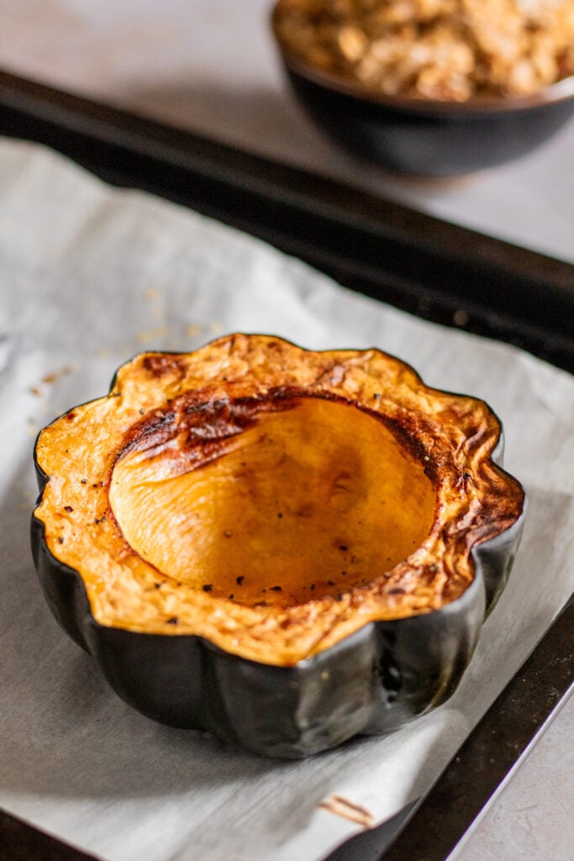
(1) i need the depth for the roasted acorn squash half
I need it in centimeters. Round it.
Solution: 46 cm
(2) Give me the range from the camera to the point at [169, 546]. I need it in centimeters. Round it.
Solution: 45 cm
(3) camera to the point at [344, 493] distance pls
I need it in centimeters. Round it.
Solution: 45 cm
(4) Give the depth of the point at [559, 496] relative to the camera. I need it in centimeters. Round it.
Solution: 49 cm
